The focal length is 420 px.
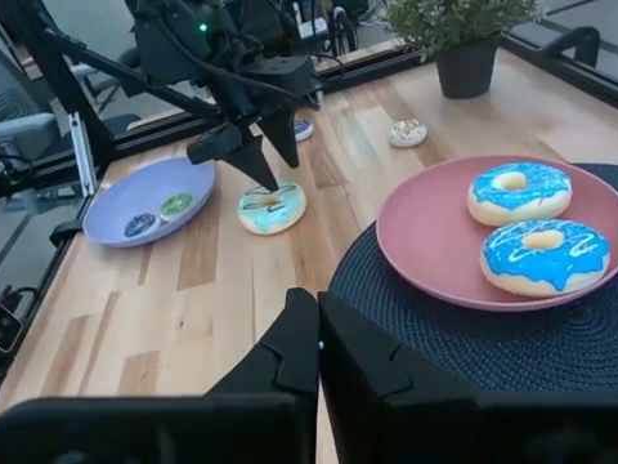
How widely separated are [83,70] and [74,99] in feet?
0.17

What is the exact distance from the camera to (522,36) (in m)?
0.68

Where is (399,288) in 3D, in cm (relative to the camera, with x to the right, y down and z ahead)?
(7.7, 4.8, 36.8)

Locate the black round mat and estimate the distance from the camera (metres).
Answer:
(532, 342), 0.305 metres

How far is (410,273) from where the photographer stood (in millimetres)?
359

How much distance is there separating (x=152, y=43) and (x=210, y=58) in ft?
0.16

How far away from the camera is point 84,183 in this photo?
68.4cm

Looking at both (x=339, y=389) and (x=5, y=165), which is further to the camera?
(x=5, y=165)

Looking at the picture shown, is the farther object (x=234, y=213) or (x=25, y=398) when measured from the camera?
(x=234, y=213)

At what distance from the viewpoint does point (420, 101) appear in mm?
638

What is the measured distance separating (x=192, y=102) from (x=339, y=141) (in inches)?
11.95

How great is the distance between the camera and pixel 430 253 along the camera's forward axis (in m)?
0.38

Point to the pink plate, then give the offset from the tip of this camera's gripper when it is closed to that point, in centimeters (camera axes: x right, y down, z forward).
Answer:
[428,245], offset (10.6, -0.7, 28.2)

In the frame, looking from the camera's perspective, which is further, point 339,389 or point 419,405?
point 339,389

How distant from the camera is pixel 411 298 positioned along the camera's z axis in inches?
14.05

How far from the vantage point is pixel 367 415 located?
66 mm

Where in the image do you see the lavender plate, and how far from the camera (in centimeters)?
(120,205), 59.6 centimeters

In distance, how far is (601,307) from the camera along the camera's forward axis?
0.32 m

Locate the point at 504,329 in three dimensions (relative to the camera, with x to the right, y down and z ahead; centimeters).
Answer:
(14.2, 7.2, 31.7)

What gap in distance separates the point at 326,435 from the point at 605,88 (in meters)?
0.51
